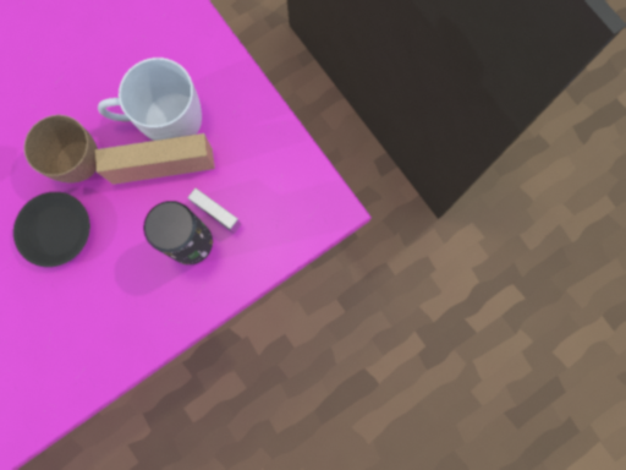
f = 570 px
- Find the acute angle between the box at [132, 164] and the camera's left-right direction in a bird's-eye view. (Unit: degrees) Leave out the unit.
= 9
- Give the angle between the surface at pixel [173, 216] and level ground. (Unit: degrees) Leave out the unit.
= 0
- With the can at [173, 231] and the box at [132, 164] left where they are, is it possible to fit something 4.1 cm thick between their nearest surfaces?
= yes
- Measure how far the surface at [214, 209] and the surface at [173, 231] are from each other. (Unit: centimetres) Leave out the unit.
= 10.1
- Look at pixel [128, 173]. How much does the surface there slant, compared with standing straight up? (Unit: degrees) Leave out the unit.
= 1
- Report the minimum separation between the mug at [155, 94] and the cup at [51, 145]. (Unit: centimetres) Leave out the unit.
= 2.9
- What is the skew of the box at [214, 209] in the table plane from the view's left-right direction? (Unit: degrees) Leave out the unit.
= 36
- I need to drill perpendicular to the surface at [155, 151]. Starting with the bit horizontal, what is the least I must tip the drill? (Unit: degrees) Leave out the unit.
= 90
